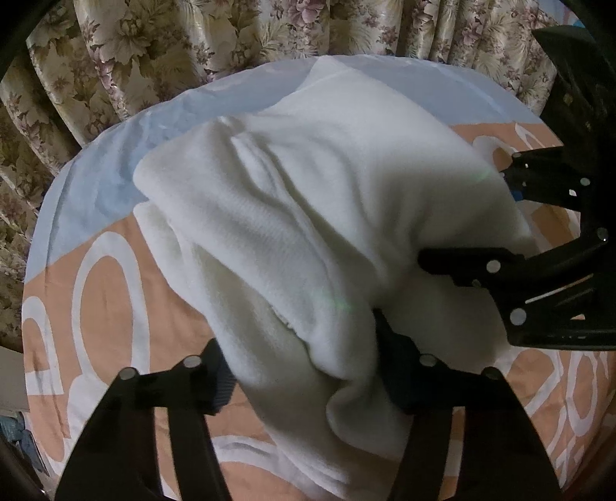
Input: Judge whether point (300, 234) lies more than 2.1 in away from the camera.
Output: yes
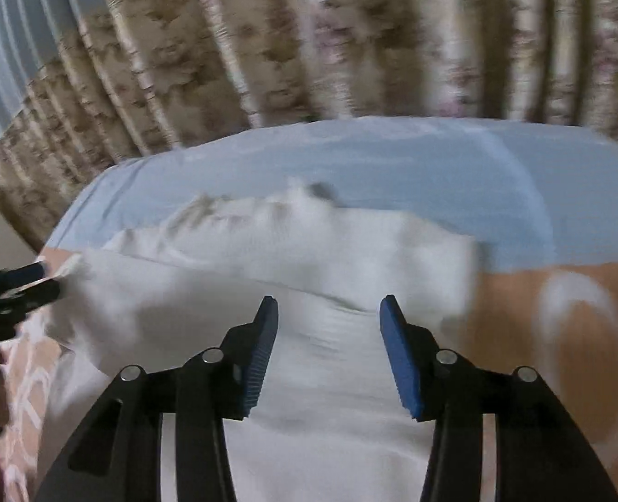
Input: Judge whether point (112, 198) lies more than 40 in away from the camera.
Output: no
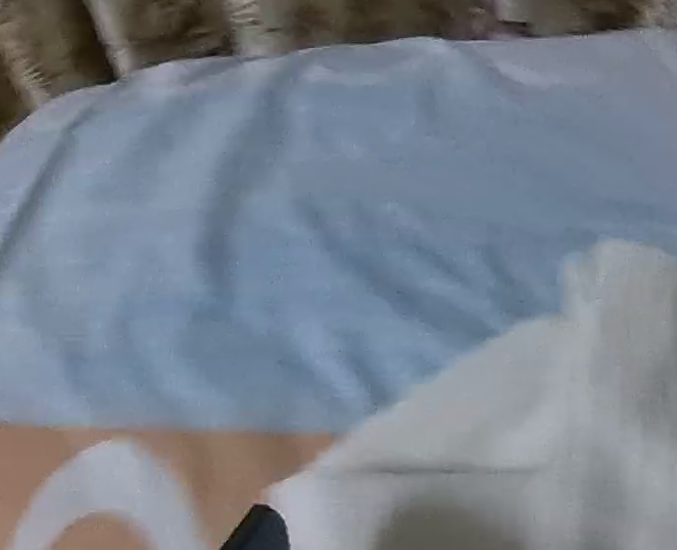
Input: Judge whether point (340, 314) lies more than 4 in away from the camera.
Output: yes
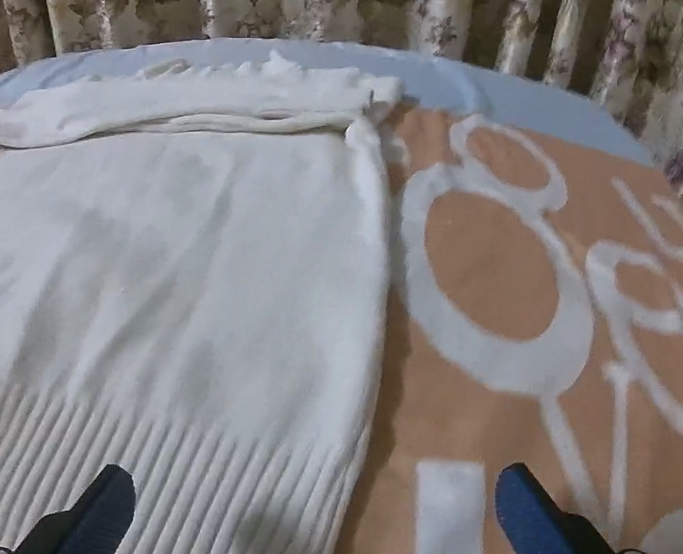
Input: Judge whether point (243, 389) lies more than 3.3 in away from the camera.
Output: yes
